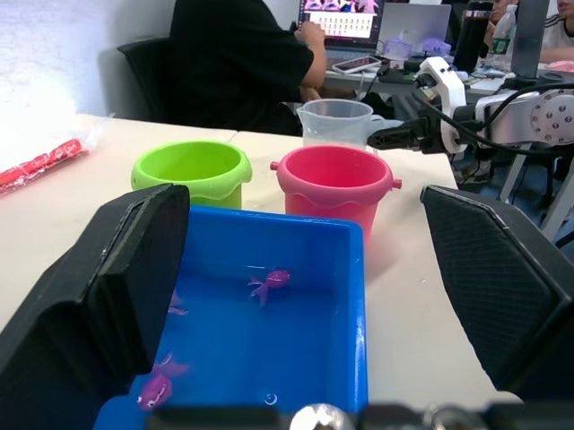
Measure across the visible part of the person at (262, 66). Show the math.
Physical span ≈ 44.8 cm
Endpoints: (167, 57), (325, 72)
Span in the image = √((325 − 167)² + (72 − 57)²) = 159 px
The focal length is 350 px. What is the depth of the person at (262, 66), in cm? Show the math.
Depth = focal length × physical span ÷ span in the image = 350 × 44.8 ÷ 159 = 98.6 cm
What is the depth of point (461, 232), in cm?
7.9
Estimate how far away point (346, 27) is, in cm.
128.6
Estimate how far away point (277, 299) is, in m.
0.30
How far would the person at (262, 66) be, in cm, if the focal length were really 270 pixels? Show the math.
Depth = focal length × physical span ÷ span in the image = 270 × 44.8 ÷ 159 = 76.1 cm
